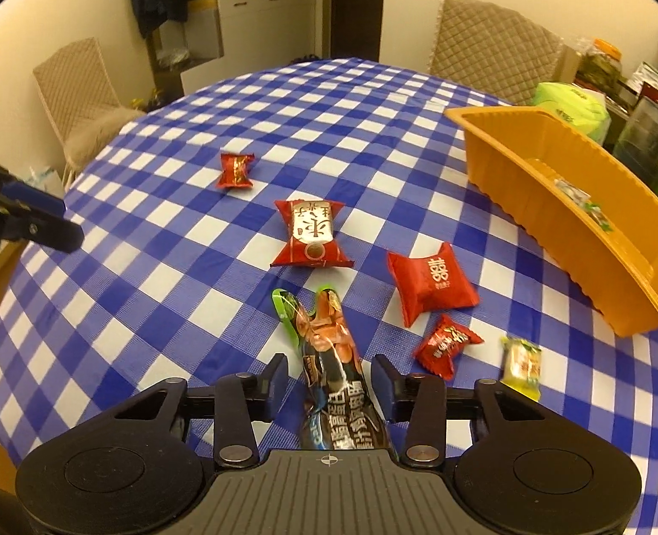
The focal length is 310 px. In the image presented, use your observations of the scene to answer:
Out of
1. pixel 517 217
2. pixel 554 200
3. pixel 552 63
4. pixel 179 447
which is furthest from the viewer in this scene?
pixel 552 63

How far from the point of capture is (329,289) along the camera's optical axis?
0.190 meters

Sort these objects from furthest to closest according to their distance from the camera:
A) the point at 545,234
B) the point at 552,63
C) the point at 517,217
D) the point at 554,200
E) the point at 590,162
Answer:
the point at 552,63
the point at 590,162
the point at 517,217
the point at 545,234
the point at 554,200

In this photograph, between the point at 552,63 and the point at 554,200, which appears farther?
the point at 552,63

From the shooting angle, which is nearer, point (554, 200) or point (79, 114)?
point (554, 200)

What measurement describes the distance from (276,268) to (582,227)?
22.4 cm

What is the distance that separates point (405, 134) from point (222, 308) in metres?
0.279

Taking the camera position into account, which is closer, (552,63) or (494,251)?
(494,251)

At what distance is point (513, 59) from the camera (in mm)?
745

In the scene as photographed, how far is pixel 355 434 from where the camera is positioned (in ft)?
0.437

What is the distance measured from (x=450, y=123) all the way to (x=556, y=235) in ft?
0.752

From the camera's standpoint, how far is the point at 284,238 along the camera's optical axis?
23.2cm

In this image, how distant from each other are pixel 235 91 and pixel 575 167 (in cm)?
49.7

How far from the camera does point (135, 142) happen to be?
345 millimetres

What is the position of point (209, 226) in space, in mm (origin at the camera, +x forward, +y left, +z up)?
(242, 96, 34)

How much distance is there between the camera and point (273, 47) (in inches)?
86.50

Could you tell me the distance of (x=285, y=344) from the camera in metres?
0.180

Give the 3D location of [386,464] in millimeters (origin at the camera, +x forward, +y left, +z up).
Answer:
(53, -11, -38)

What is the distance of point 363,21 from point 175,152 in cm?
300.6

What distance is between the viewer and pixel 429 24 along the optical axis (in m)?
0.971

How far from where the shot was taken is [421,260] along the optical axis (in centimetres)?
18.2

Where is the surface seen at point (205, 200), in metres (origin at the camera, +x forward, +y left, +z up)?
(0.263, 0.109, 0.060)

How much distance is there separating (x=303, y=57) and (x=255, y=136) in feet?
9.610
